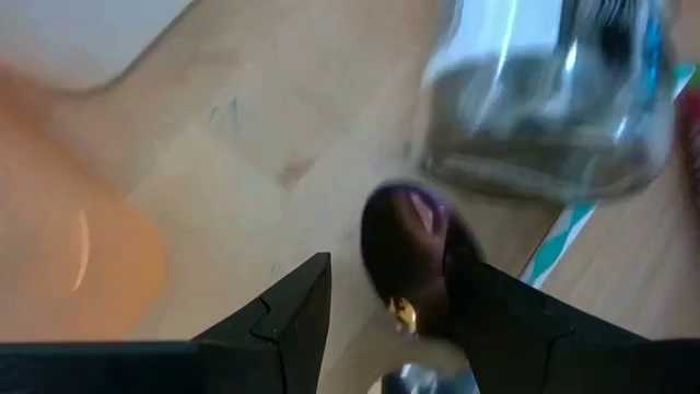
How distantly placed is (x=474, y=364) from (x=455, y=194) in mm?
55

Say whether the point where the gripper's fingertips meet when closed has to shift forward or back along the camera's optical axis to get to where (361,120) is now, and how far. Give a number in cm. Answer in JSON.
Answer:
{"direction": "forward", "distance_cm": 1.9}

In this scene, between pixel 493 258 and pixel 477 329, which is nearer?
pixel 477 329

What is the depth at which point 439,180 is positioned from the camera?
4.80 inches

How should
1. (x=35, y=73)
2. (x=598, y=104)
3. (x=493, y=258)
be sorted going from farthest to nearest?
(x=35, y=73), (x=493, y=258), (x=598, y=104)

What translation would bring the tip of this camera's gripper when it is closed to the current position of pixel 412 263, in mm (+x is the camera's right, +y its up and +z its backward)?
(7, 2, 11)

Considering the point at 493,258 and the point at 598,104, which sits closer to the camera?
the point at 598,104

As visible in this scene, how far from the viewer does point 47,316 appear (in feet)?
0.389

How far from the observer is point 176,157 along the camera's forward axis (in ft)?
0.423

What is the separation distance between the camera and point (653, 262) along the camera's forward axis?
0.114m

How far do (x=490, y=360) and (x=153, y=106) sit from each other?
0.139 m

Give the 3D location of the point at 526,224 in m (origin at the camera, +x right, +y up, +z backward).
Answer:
(0.058, -0.008, -0.119)

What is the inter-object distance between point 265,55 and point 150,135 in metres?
0.053

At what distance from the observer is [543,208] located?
11.9 cm

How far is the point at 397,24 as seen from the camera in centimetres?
13.6

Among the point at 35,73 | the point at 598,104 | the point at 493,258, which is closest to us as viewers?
the point at 598,104

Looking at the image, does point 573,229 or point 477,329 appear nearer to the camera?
point 477,329

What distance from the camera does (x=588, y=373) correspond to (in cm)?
5.0

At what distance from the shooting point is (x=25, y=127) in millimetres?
134

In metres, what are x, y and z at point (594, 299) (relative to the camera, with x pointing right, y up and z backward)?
(0.078, -0.032, -0.113)

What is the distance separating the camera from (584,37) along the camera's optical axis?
0.224 ft

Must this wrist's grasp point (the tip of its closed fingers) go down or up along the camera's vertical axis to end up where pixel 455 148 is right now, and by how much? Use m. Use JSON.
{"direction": "up", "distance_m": 0.033}

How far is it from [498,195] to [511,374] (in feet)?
0.203

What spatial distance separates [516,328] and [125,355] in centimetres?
6.4

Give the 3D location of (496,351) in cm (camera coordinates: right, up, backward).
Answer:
(3.1, -3.3, -7.6)

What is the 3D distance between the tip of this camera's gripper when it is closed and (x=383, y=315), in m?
0.019

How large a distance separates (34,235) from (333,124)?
4.48 inches
